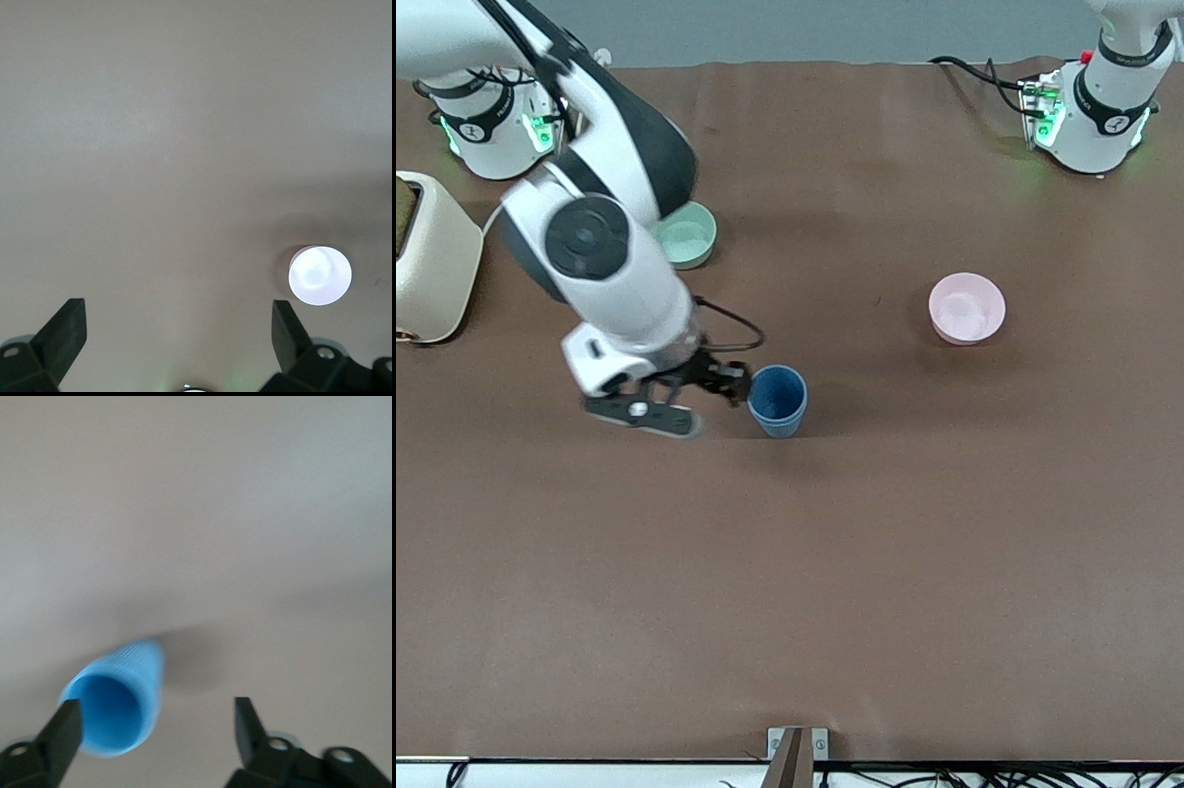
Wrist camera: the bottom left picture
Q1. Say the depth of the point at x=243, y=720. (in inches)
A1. Close to 5.2in.

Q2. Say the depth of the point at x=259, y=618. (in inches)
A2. Close to 15.1in.

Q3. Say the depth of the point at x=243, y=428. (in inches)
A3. Close to 14.0in.

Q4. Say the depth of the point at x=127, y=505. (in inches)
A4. Close to 14.6in.

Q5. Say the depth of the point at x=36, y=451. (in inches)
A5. Close to 14.3in.

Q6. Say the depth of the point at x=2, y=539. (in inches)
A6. Close to 15.1in.

